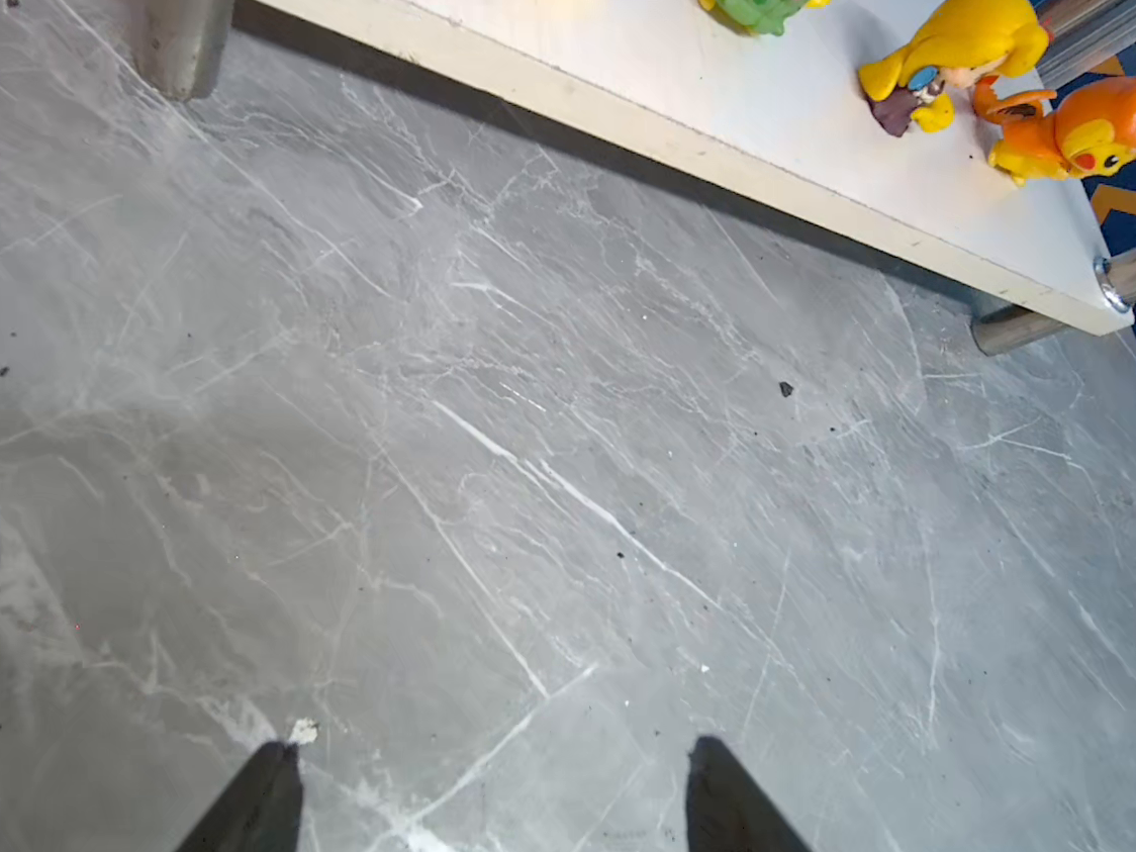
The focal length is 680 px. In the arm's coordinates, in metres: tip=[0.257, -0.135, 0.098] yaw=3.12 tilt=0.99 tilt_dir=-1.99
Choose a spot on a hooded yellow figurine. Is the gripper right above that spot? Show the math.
Hooded yellow figurine: at (979, 36)
Going straight down, the gripper lands at: (303, 751)
Error right in the picture ≈ 0.190 m
Error up in the picture ≈ 0.217 m
Picture right, in the arm's axes = (cos(yaw), sin(yaw)) = (cos(3.12), sin(3.12)) = (-1.000, 0.022)
Picture up, in the arm's axes = (-sin(yaw), cos(yaw)) = (-0.022, -1.000)
Move = error right · picture right + error up · picture up = 0.190 · (-1.000, 0.022) + 0.217 · (-0.022, -1.000) = (-0.195, -0.213) m
New position = tip + move = (0.257, -0.135) + (-0.195, -0.213) = (0.062, -0.348) m
Length of the move = √((-0.195)² + (-0.213)²) = 0.289 m
Lined up (within 0.02 m)? 0.289 ≥ 0.02, so no
